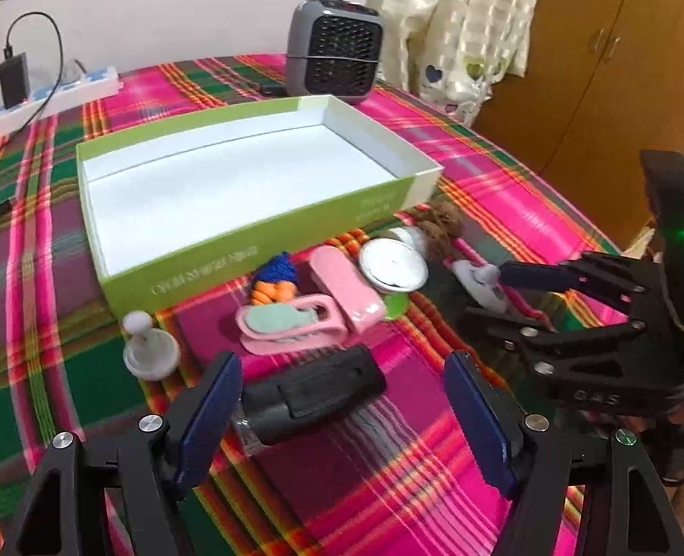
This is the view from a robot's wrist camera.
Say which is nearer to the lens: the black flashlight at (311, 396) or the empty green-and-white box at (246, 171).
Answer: The black flashlight
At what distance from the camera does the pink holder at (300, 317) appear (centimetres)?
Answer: 14.9 centimeters
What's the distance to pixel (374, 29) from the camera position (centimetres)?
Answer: 30.5 centimeters
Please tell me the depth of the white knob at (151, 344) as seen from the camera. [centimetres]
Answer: 12.3 centimeters
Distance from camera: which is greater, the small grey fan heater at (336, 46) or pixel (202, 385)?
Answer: The small grey fan heater at (336, 46)
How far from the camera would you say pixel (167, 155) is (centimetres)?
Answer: 22.9 centimeters
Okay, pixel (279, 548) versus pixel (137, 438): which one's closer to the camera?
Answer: Pixel (137, 438)
